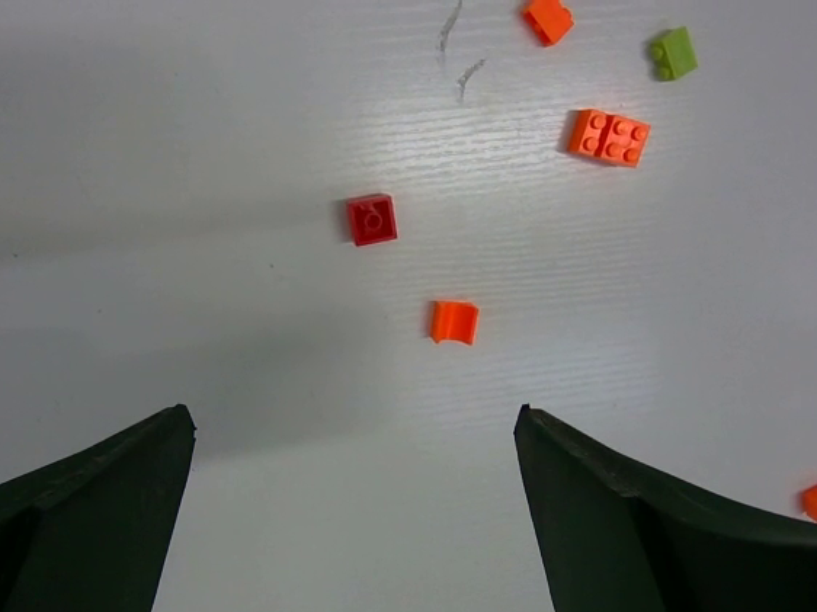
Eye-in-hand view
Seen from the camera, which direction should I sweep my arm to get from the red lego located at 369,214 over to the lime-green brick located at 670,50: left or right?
right
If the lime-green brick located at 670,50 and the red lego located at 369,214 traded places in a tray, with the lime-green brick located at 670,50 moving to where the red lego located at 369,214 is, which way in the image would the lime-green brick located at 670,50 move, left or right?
left
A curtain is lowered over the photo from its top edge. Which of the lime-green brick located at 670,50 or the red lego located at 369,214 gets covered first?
the lime-green brick
